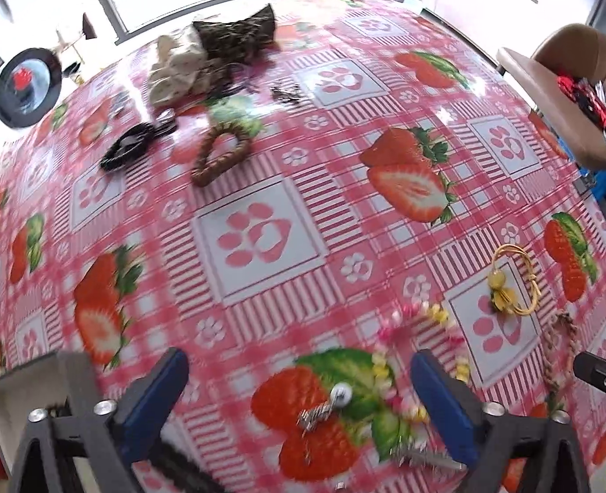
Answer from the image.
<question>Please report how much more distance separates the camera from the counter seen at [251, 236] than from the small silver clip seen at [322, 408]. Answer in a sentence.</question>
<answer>My estimate is 4.0 centimetres.</answer>
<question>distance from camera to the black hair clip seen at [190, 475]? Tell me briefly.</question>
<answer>Around 11.5 centimetres.</answer>
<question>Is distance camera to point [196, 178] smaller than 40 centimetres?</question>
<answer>yes</answer>
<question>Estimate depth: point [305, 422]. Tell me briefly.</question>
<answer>13.2 centimetres, roughly.</answer>
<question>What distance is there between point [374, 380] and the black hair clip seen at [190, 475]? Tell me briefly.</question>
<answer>Roughly 13.3 centimetres.</answer>
